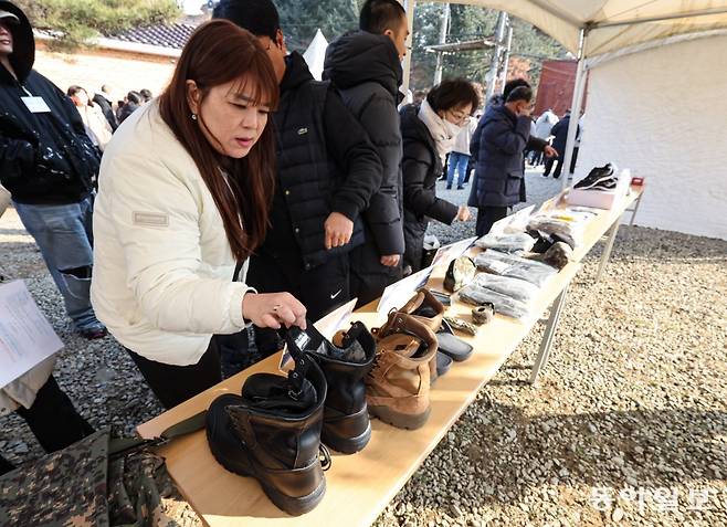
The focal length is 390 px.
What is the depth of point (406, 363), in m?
0.902
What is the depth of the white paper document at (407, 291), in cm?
132.4
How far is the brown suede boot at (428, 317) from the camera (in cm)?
120.9
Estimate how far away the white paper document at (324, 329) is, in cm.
101.4
